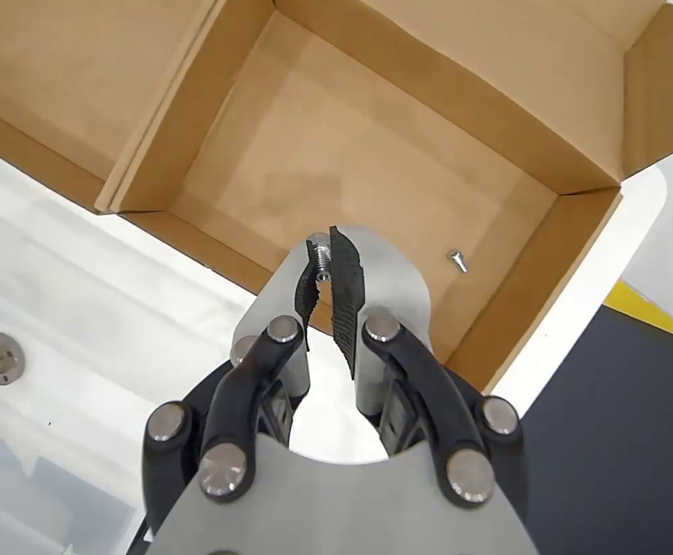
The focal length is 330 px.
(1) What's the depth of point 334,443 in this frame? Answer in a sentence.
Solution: The camera is separated from point 334,443 by 35.2 cm.
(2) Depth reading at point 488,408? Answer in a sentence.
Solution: Point 488,408 has a depth from the camera of 7.2 cm.
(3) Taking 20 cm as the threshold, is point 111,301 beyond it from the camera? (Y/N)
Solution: Y
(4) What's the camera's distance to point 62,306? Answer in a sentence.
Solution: The picture puts point 62,306 at a depth of 32.5 cm.
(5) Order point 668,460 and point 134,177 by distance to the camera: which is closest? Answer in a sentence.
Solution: Point 668,460 and point 134,177 differ in depth, and the closer of them is point 134,177.
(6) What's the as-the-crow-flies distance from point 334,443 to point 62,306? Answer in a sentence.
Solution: The distance from point 334,443 to point 62,306 is 30.4 cm.
